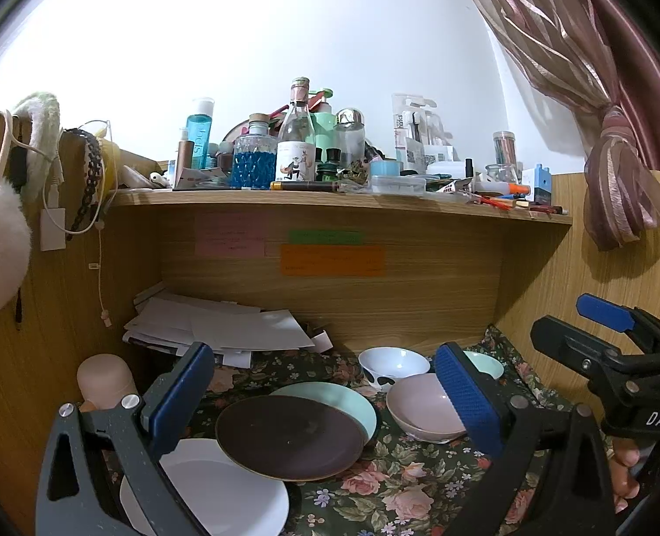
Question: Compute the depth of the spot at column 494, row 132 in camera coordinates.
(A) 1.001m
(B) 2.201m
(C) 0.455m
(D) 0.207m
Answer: C

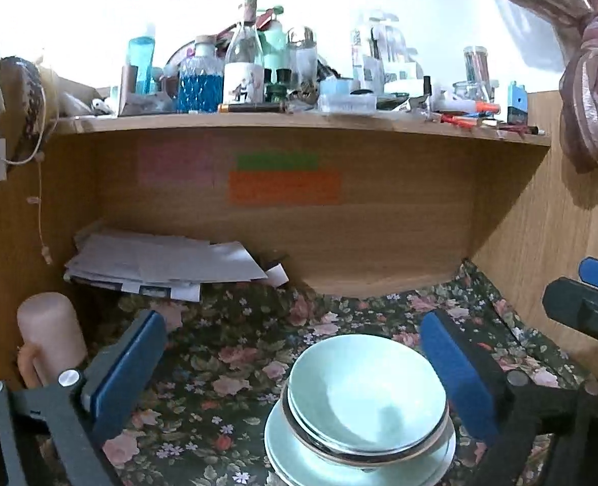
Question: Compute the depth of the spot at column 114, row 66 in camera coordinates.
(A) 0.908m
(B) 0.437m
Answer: B

